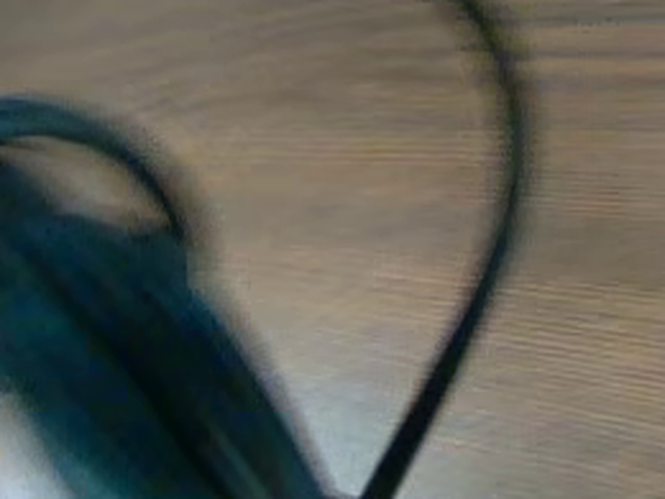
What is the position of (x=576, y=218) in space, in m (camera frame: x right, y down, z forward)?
(0.074, -0.009, 0.245)

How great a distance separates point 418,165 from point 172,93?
0.136 m

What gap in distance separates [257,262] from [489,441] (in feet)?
0.394

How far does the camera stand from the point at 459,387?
0.857 feet

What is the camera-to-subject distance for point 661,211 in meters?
0.229

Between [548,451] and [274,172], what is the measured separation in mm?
152

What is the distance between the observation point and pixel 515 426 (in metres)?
0.247

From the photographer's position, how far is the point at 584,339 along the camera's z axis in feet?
0.779

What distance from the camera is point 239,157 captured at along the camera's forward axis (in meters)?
0.342

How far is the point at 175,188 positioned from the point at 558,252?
0.585ft

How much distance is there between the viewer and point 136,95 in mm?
389

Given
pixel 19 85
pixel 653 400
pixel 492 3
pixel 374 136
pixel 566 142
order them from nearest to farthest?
pixel 653 400
pixel 566 142
pixel 492 3
pixel 374 136
pixel 19 85

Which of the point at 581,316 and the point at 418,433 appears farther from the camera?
the point at 418,433

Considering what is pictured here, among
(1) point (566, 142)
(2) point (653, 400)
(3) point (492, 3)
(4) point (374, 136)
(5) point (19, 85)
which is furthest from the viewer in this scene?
(5) point (19, 85)

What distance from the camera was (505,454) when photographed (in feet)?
0.811

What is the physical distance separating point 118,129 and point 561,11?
21.5 centimetres

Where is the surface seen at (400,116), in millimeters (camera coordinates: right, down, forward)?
(25, -46, 295)

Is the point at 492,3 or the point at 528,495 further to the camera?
the point at 492,3

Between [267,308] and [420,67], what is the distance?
0.105 m

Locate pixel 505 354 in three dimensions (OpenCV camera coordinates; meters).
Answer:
(0.054, 0.033, 0.253)

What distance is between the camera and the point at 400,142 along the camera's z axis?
0.293m

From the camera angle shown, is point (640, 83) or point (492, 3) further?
point (492, 3)

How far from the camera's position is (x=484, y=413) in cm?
25.4
